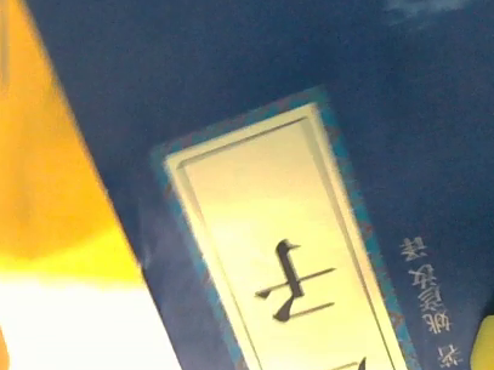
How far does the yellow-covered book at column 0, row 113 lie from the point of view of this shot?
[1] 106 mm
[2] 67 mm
1
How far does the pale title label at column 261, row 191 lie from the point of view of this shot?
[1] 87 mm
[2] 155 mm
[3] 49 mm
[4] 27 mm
1
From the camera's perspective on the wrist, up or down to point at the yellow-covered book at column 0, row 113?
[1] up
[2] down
1
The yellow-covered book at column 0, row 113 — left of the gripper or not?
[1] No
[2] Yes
2
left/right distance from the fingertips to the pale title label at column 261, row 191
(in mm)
4 mm to the right
